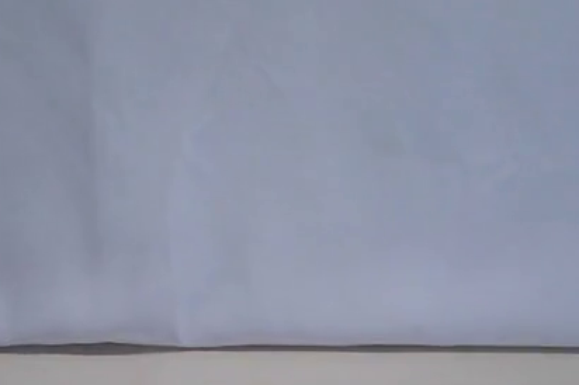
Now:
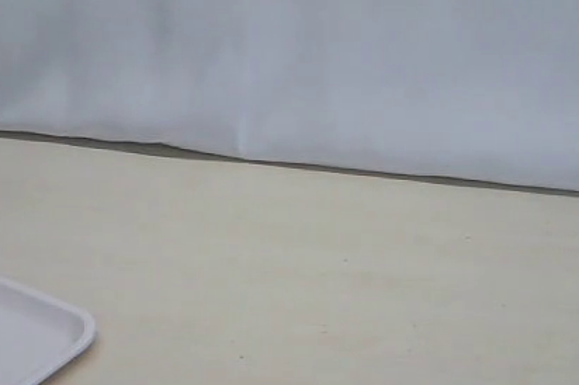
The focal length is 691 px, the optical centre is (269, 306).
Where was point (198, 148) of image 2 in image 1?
[141, 341]
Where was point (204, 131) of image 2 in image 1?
[145, 326]
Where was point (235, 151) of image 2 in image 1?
[176, 340]
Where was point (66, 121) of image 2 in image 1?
[10, 331]
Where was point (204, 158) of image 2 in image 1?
[148, 347]
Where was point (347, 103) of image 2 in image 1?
[277, 290]
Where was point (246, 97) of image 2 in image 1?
[181, 294]
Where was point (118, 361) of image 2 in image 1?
out of view
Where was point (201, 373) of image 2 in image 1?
out of view
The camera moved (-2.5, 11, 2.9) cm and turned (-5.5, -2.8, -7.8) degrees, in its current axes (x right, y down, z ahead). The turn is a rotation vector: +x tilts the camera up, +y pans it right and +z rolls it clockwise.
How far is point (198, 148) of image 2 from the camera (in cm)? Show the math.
Match in image 1: (141, 341)
Lens distortion: small
With the camera's turn undone = (141, 341) rotated by (5.5, 2.8, 7.8) degrees = (176, 259)
Disparity in y = 259 - 148 = 111 px
Pixels from centre = 259 - 306 = -47 px
Depth = (focal length × move down - pixels from centre × move ahead) / disparity = (691 × 11 - (-47) × 2.9) / 111 = (7601 - (-136.3)) / 111 = 7737.3 / 111 = 69.7 cm
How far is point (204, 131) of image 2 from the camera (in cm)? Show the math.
Match in image 1: (145, 326)
Lens distortion: small
With the camera's turn undone = (145, 326) rotated by (5.5, 2.8, 7.8) degrees = (182, 245)
Disparity in y = 245 - 131 = 114 px
Pixels from centre = 245 - 306 = -61 px
Depth = (focal length × move down - pixels from centre × move ahead) / disparity = (691 × 11 - (-61) × 2.9) / 114 = (7601 - (-176.9)) / 114 = 7777.9 / 114 = 68.2 cm
